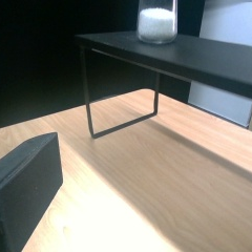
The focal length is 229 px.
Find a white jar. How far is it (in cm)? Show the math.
Location: (158, 21)
Edges: (138, 22), (176, 22)
Size in pixels = 176 - 138 = 38 px
True size ≈ 6.8 cm
Distance from the camera = focal length * true size / size in pixels = 229 * 6.8 / 38 = 41.0 cm
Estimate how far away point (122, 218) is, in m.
0.362
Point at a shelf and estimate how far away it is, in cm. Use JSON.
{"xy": [239, 63], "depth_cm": 29.2}
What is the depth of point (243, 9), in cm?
149.3
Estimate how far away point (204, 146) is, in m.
0.559
